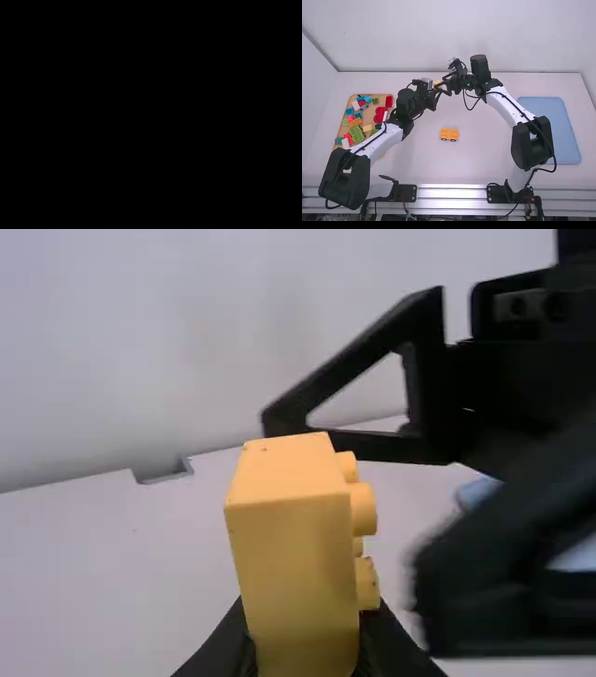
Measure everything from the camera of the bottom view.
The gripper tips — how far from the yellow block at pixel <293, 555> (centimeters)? 4.2cm
